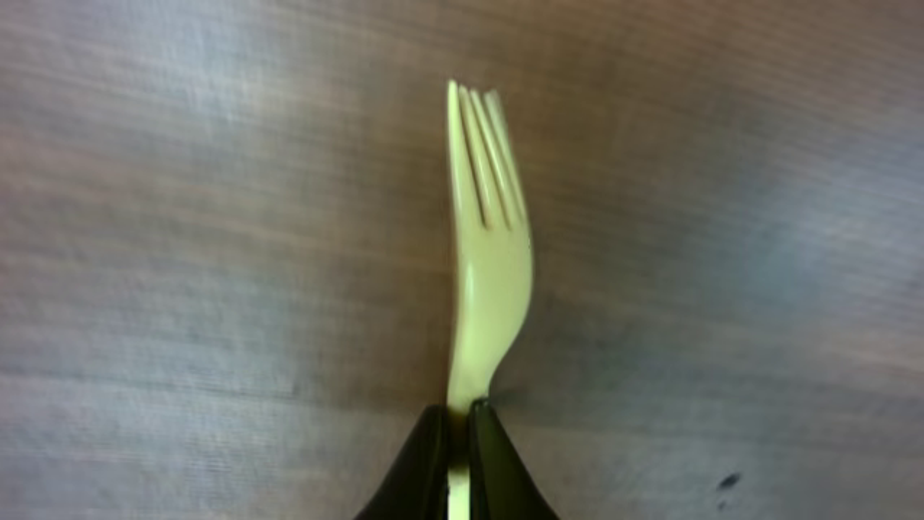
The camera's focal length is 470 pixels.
A gripper closing on the white fork needs an opening of about 0.6 inches.
The overall length of the white fork works out to 2.4 inches.
